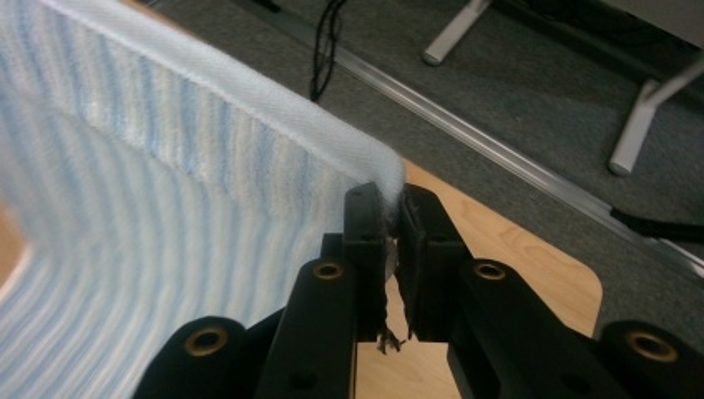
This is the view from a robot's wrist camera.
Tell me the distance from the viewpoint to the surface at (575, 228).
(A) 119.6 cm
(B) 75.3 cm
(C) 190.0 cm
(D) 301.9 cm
(A)
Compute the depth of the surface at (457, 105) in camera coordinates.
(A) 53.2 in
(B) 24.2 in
(A)
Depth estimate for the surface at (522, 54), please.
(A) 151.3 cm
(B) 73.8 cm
(A)
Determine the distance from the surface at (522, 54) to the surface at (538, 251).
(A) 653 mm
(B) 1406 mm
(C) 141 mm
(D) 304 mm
(B)
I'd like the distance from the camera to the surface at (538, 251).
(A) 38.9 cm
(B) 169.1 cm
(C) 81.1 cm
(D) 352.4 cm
(A)
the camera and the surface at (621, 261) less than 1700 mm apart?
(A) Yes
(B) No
(A)
